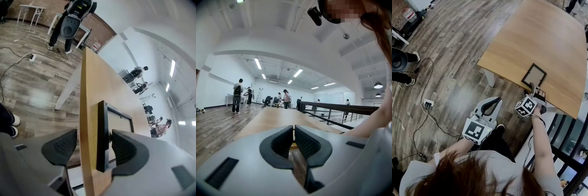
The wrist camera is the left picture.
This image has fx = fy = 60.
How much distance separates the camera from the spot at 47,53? 85.2 cm
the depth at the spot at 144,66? 327.0 cm
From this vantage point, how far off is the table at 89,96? 12.1 cm
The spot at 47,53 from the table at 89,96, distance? 151.3 cm
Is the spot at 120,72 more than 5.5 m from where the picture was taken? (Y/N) N
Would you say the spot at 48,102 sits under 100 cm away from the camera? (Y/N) Y
